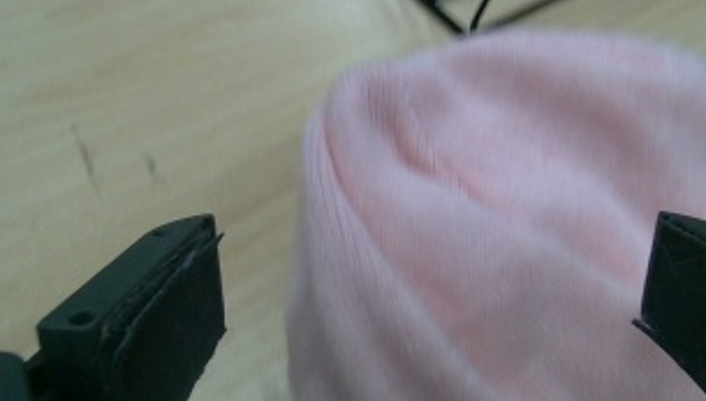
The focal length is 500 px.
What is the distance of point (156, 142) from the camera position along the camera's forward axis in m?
0.202

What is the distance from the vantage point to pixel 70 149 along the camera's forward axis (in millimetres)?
202

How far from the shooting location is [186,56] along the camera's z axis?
0.231m

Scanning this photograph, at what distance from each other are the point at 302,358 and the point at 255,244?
1.72 inches

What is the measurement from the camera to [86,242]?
7.02 inches

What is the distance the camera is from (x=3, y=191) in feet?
0.629

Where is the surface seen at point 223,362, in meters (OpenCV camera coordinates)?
(-0.039, 0.049, 0.153)

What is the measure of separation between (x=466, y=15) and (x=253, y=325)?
0.575 feet

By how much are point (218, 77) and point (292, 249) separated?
0.317 ft

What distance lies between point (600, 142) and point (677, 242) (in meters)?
0.117

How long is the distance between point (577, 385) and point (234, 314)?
105mm

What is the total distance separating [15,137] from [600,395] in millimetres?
231

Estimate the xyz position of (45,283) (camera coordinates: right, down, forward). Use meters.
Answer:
(-0.102, 0.028, 0.170)

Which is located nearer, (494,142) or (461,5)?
(494,142)

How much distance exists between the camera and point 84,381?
62 mm

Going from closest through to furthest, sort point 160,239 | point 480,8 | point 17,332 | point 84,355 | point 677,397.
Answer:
point 84,355 → point 160,239 → point 677,397 → point 17,332 → point 480,8

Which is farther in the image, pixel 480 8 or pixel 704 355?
pixel 480 8

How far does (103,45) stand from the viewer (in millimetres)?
237

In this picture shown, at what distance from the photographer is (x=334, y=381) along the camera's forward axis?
14.6cm

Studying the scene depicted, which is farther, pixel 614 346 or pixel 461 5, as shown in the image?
pixel 461 5

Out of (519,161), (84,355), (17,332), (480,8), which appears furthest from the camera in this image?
(480,8)

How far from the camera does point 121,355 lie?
0.065 metres

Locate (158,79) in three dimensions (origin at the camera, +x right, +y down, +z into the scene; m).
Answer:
(-0.084, -0.052, 0.223)
